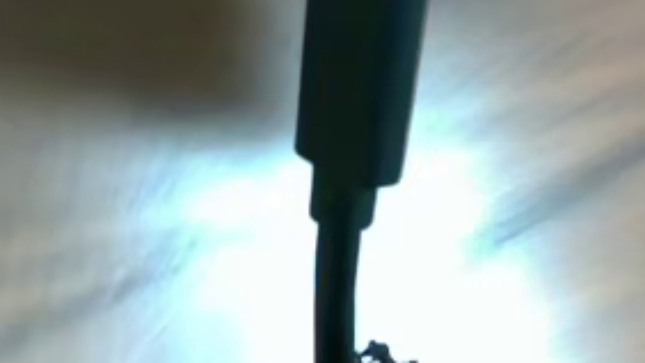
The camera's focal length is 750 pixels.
(1) How far back from the lens is the spot at column 37, row 12?
A) 11.8 cm
B) 7.4 cm
Solution: A
(2) Find the depth of the spot at column 56, row 124.
A) 6.0 cm
B) 12.5 cm
C) 2.8 cm
Solution: B
(3) Report the depth value at the spot at column 126, row 343.
A) 5.6 cm
B) 3.5 cm
C) 14.5 cm
D) 9.0 cm
Solution: C
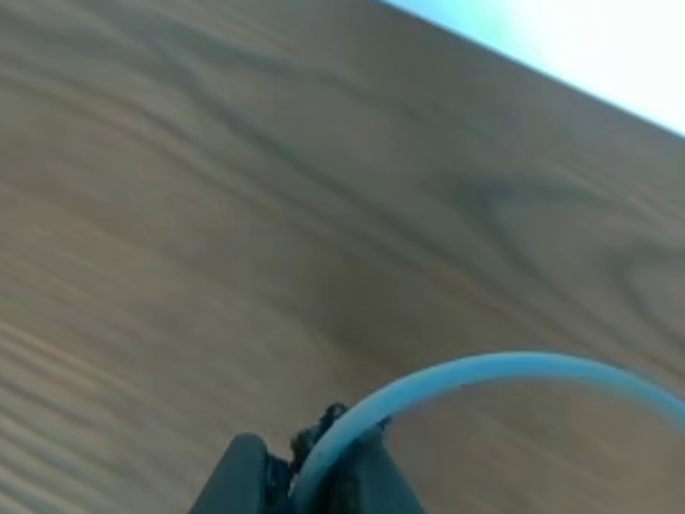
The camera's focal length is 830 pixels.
(4) How far back from the lens is the spot at column 683, row 469?
A) 63.5 cm
B) 42.7 cm
C) 28.8 cm
Solution: B
(5) Find the depth of the spot at column 70, row 133.
A) 43.5 cm
B) 172.8 cm
C) 21.8 cm
D) 86.7 cm
Solution: A
(6) Report the depth value at the spot at column 47, row 372.
A) 38.9 cm
B) 19.9 cm
Solution: A
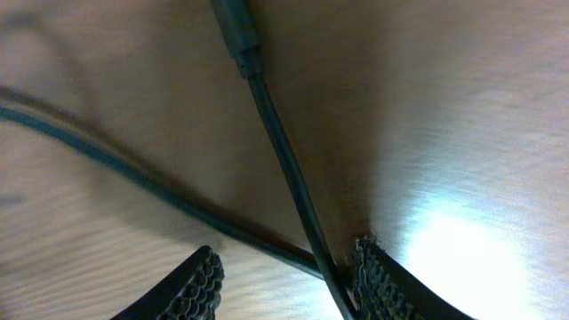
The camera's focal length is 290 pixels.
(7) How far back from the lens is the spot at column 340, row 153?
A) 4.4 cm
B) 15.9 cm
C) 2.3 cm
D) 8.4 cm
Solution: D
(8) Find the depth of the spot at column 437, row 262.
A) 1.9 cm
B) 9.0 cm
C) 4.1 cm
D) 19.7 cm
Solution: B
(9) Report the depth value at the spot at column 181, row 136.
A) 12.8 cm
B) 9.0 cm
Solution: B
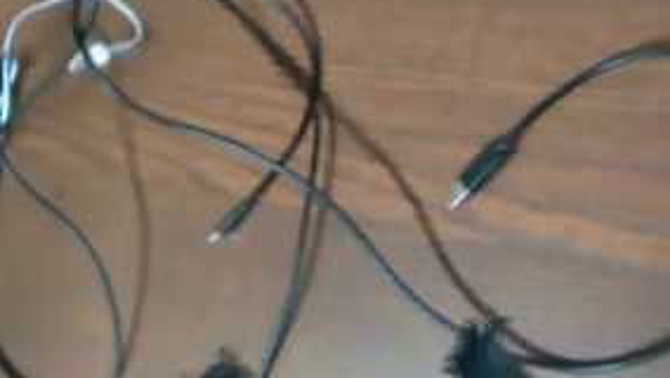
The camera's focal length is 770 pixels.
(10) How far back from the lens is the spot at column 439, row 320?
A) 90.1 cm
B) 41.9 cm
Solution: B
(11) Find the depth of the spot at column 449, row 46.
A) 4.4 cm
B) 43.7 cm
C) 9.5 cm
D) 20.3 cm
Solution: B
(12) Report the depth value at the spot at column 546, row 353.
A) 39.2 cm
B) 11.3 cm
C) 21.0 cm
Solution: A
